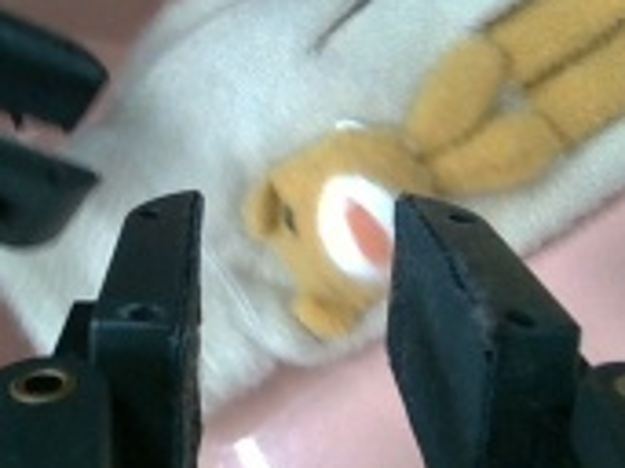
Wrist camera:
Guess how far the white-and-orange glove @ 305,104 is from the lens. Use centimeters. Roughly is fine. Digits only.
20
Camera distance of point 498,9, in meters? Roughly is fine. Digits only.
0.19
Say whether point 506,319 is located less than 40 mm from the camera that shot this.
No
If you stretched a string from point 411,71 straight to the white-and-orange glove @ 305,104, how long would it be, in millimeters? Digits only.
27
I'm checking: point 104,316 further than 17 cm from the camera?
No
